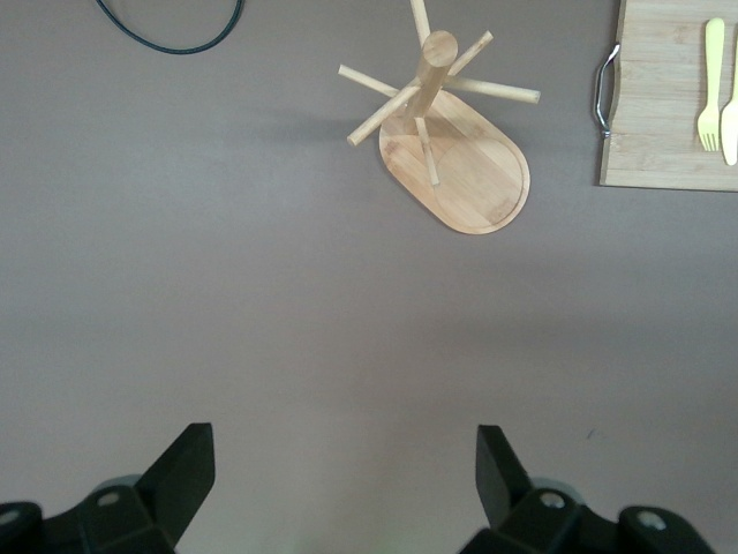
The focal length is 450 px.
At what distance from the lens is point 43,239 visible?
0.622 meters

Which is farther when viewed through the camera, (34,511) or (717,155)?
(717,155)

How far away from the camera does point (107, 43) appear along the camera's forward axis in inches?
22.95

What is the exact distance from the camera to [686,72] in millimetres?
567

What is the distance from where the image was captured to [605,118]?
1.930ft

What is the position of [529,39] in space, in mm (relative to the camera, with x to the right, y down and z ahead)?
(205, -316, 579)

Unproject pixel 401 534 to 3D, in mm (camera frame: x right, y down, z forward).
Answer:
(45, 391, 687)

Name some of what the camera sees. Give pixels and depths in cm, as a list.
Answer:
- rack (452, 144): 59.1 cm

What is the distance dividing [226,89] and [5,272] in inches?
16.13

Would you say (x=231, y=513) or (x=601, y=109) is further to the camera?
(x=231, y=513)

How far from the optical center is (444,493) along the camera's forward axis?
67.6cm

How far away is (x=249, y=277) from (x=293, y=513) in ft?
1.210

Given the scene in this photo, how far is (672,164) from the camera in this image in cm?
58.5

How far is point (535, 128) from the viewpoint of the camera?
59.5 cm

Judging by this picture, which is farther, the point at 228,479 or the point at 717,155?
the point at 228,479

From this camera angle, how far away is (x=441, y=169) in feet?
1.955

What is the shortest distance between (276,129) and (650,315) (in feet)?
1.917

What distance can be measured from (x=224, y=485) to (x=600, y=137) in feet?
2.416
